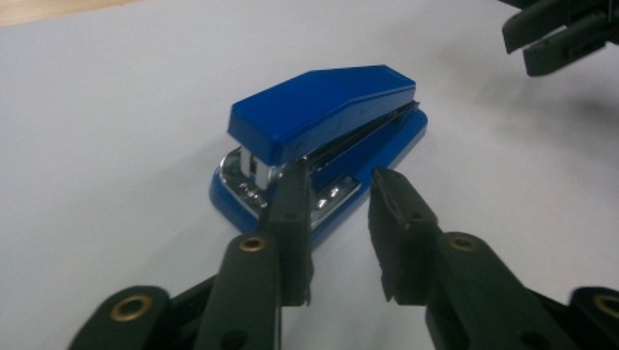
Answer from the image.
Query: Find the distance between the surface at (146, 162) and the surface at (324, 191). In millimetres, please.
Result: 89 millimetres
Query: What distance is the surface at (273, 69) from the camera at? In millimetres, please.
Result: 223 millimetres
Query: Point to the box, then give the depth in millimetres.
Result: I don't see any box in this image.
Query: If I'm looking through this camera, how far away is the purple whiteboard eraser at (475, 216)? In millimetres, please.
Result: The camera can't see the purple whiteboard eraser from here.
